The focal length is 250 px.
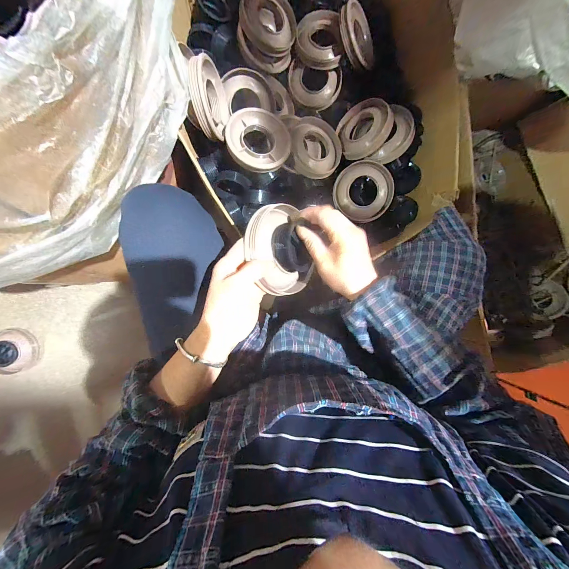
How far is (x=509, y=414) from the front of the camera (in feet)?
0.860

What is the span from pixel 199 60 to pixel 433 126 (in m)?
0.475

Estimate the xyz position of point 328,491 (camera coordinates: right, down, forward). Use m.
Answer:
(0.029, 0.139, 0.169)

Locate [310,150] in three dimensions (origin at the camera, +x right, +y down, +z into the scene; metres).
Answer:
(0.060, -0.303, 0.568)

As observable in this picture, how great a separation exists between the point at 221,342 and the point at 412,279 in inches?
12.37

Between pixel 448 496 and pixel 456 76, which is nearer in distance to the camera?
pixel 448 496

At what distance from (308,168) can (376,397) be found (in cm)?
47.8

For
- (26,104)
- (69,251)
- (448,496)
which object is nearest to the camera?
(448,496)

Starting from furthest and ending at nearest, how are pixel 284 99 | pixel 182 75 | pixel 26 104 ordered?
1. pixel 284 99
2. pixel 182 75
3. pixel 26 104

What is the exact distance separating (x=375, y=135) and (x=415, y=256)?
298mm

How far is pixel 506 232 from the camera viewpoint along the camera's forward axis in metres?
0.810

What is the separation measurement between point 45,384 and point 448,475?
99.3 cm

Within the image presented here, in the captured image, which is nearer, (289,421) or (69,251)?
(289,421)

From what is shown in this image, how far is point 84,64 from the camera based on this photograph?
0.223m

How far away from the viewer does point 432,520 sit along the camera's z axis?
0.510 feet

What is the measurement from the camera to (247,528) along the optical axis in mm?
150

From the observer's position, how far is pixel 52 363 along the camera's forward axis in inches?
28.73

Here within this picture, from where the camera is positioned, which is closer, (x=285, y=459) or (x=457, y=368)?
(x=285, y=459)

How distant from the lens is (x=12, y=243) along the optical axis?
1.007ft

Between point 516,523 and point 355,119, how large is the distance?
0.664 meters

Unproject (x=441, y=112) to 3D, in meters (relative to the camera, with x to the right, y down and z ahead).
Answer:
(0.321, -0.353, 0.515)

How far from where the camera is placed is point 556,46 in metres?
0.334

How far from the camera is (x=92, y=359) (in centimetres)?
74.8
